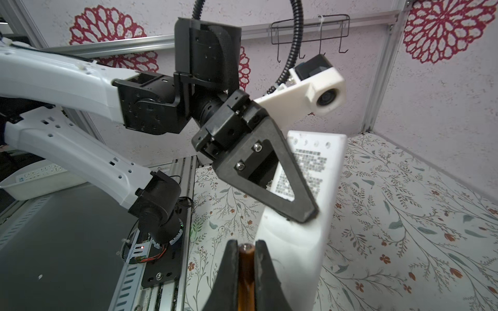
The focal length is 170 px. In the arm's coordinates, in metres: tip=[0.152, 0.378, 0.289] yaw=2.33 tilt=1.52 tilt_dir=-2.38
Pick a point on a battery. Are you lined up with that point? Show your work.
Battery: at (246, 271)
Spot straight below the gripper: below the image
Offset right in the image ≈ 0.000 m
Offset up in the image ≈ -0.010 m (measured parallel to the ground, though from here the point appears above the landing spot)
Image right, in the arm's axes = (cos(yaw), sin(yaw)) = (cos(2.33), sin(2.33)) = (-0.688, 0.725)
Image up, in the arm's axes = (-sin(yaw), cos(yaw)) = (-0.725, -0.688)
Move = offset right × image right + offset up × image up = 0.000 × (-0.688, 0.725) + (-0.010) × (-0.725, -0.688) = (0.007, 0.007) m
Target = tip + move = (0.152, 0.378) + (0.007, 0.007) = (0.159, 0.385) m
Length of the move = √(0.007² + 0.007²) = 0.010 m
Lined up (within 0.02 m)? 0.010 < 0.02, so yes
